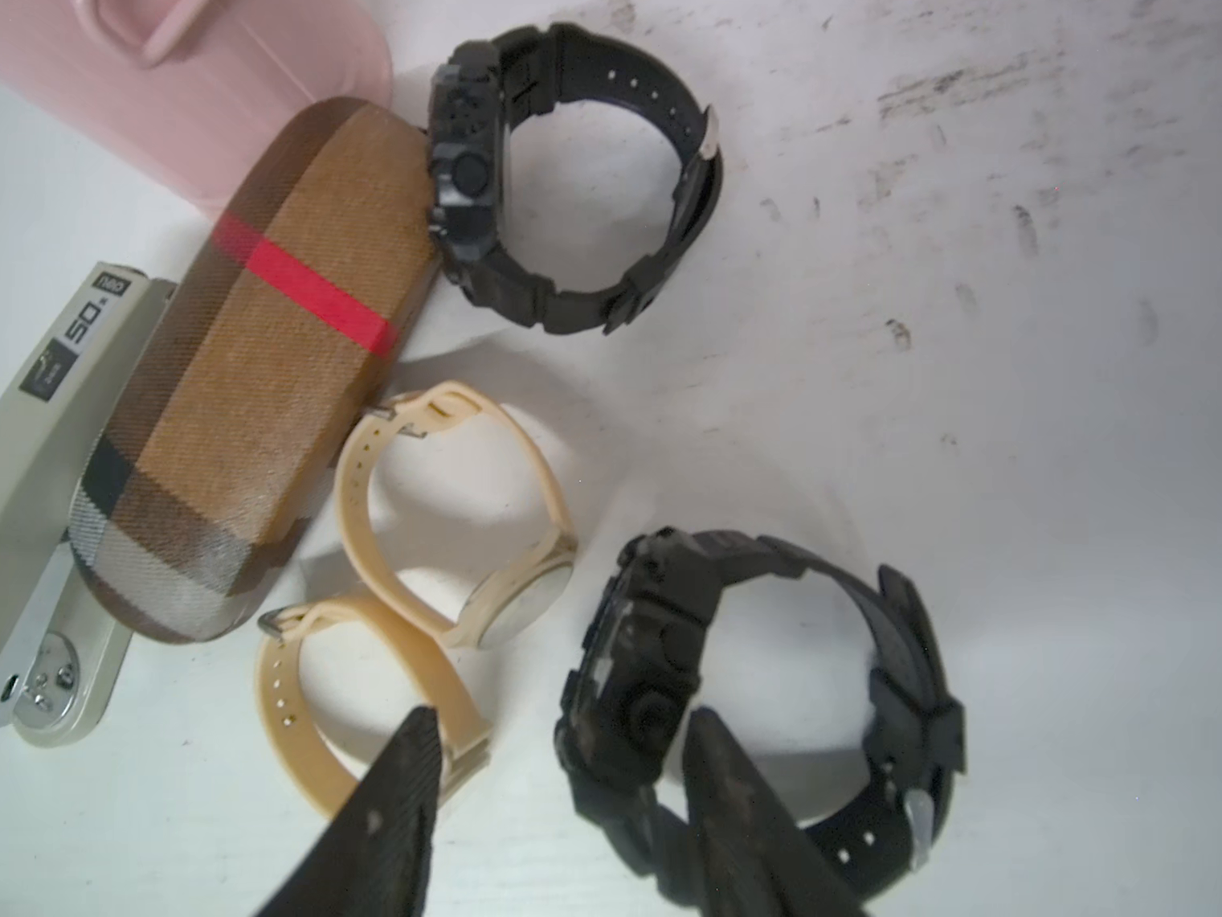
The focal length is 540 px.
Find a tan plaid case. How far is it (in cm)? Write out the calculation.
Position in the image: (267, 359)
Edges: (128, 626), (395, 116)
Span in the image = sqrt((395 - 128)^2 + (626 - 116)^2) = 576 px
Physical span ≈ 15.6 cm
Distance = focal length * physical span / span in the image = 540 * 15.6 / 576 = 14.6 cm
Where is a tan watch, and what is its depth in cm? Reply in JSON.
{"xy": [439, 409], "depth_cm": 16.3}
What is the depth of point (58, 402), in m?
0.153
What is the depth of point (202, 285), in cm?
15.0
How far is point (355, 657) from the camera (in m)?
0.167
